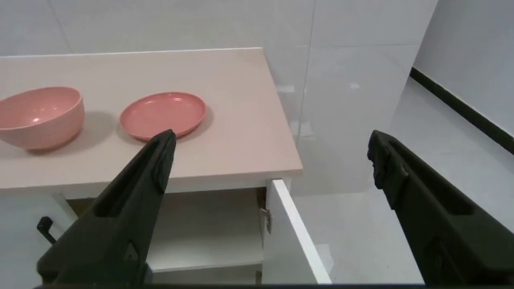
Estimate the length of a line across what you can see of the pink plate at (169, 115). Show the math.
Physical size ≈ 16.9 cm
Edge pixels: (119, 120), (206, 112)
Size in the image = √((206 − 119)² + (120 − 112)²) = 87 px
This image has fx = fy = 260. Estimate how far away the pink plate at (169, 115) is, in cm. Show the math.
Distance = focal length × physical size / size in the image = 260 × 16.9 / 87 = 50.5 cm
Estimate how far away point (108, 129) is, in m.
0.511
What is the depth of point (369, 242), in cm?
110.8
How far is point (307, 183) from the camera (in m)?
1.347
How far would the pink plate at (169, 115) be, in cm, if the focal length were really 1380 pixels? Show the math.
Distance = focal length × physical size / size in the image = 1380 × 16.9 / 87 = 268.1 cm
